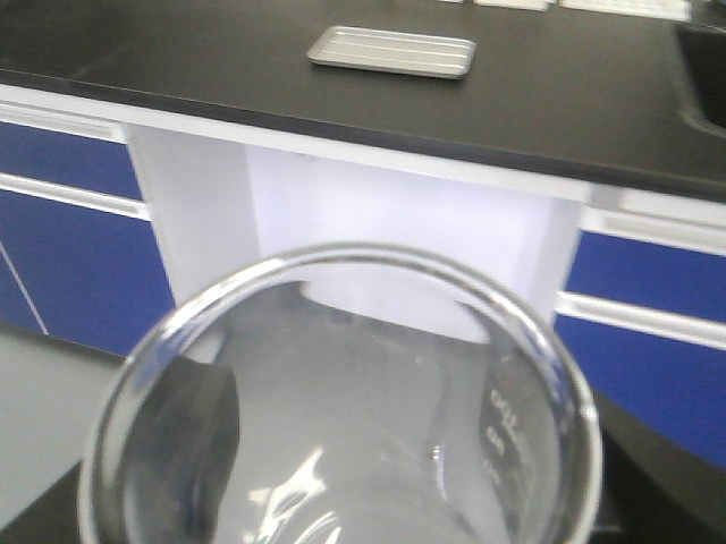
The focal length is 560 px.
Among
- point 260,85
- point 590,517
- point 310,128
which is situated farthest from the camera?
point 260,85

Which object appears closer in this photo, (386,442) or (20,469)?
(386,442)

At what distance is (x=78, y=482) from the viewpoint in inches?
3.21

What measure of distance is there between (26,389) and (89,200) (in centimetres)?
59.3

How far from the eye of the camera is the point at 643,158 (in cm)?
66.2

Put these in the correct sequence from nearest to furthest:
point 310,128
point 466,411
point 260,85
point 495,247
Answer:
point 466,411
point 310,128
point 260,85
point 495,247

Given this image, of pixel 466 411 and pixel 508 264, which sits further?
pixel 508 264

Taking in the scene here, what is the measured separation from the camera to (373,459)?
111mm

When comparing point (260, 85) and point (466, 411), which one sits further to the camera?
point (260, 85)

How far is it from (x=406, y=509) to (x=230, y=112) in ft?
2.349

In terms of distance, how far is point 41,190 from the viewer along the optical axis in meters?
1.006

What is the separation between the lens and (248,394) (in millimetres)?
107

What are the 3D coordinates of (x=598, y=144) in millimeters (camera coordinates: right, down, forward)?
(287, -133, 685)

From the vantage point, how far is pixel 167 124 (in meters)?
0.812

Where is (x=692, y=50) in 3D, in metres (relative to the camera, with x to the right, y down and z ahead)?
(0.593, -0.365, 1.013)

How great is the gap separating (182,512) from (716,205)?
2.330ft

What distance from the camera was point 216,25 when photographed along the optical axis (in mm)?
967

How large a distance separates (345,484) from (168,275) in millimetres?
1014

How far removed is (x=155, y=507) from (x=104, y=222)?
1.020 meters

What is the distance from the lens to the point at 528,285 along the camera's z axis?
49.51 inches

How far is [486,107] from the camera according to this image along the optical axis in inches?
29.73

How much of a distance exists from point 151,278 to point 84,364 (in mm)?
445

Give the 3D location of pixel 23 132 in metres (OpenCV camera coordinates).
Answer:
(-0.555, -0.200, 0.927)
